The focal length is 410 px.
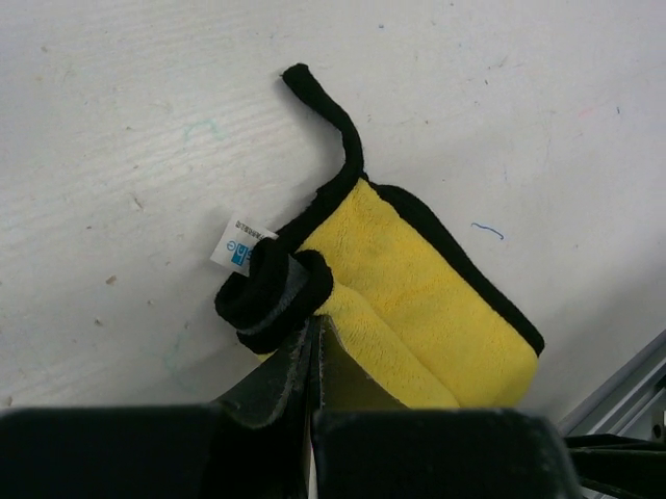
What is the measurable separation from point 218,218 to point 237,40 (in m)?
0.072

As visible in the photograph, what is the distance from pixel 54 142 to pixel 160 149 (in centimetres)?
3.3

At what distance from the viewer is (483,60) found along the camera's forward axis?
0.694 ft

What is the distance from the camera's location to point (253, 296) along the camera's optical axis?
14.2cm

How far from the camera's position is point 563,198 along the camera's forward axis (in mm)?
241

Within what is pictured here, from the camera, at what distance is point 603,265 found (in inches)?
10.20

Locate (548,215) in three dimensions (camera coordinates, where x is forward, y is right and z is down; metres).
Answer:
(0.236, 0.123, -0.022)

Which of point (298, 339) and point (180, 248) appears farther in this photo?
point (180, 248)

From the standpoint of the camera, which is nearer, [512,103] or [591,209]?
[512,103]

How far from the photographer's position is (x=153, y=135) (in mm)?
149

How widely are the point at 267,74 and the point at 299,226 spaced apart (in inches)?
2.50

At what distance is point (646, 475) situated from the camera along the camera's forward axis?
0.464 feet

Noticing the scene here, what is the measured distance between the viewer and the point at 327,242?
0.166 meters

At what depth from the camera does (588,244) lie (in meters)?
0.252

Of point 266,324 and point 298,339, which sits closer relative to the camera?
point 298,339

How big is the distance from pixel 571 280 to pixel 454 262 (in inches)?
3.96

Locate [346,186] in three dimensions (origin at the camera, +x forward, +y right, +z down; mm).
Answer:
(170, 3, -28)

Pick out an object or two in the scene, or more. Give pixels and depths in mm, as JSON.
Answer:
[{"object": "curled black edging", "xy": [273, 294], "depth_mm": 144}, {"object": "towel", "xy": [437, 301], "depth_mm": 187}]
